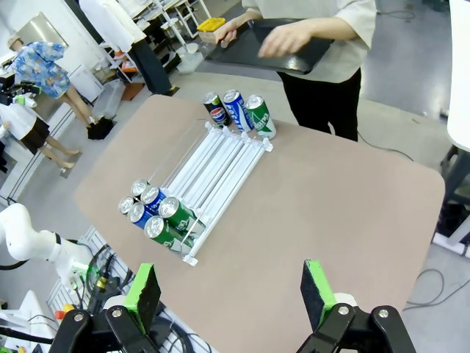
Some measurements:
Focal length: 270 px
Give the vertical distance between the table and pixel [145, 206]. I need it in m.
approx. 0.133 m
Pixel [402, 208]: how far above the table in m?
approx. 0.000 m
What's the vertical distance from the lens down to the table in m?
approx. 0.560 m
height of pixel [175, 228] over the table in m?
approx. 0.097 m
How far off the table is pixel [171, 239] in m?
approx. 0.096 m
